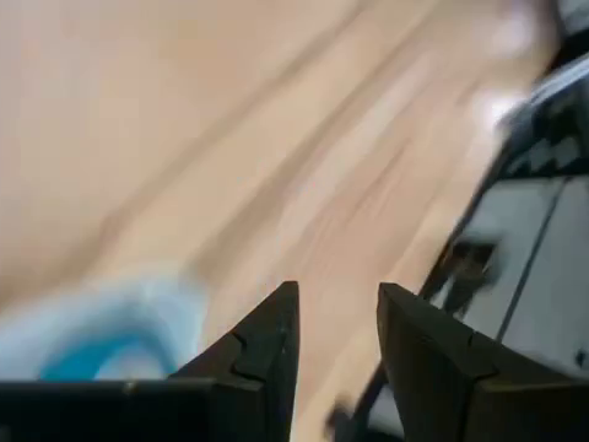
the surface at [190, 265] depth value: 23.1cm
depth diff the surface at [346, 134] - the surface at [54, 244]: 12.2cm
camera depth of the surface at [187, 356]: 22.9cm
